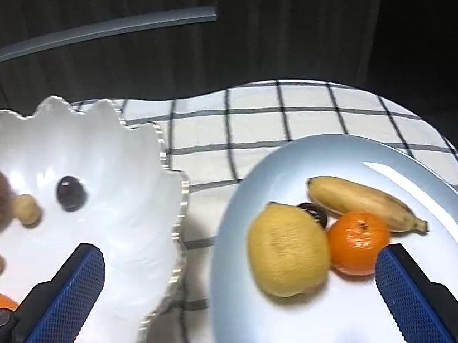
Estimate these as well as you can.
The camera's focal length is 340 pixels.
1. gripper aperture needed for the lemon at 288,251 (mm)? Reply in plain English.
The width across the lemon at 288,251 works out to 50mm.
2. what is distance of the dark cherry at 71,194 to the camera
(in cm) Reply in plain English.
The dark cherry at 71,194 sits 27.0cm from the camera.
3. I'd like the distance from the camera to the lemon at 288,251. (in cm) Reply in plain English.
From the viewpoint of this photo, the lemon at 288,251 is 20.0cm away.
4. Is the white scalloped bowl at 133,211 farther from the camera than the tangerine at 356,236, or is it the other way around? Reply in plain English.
As for the white scalloped bowl at 133,211 and the tangerine at 356,236, the farther away is the white scalloped bowl.
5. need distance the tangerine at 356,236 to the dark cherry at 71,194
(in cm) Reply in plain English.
The real-world distance between the tangerine at 356,236 and the dark cherry at 71,194 is approximately 23.2cm.
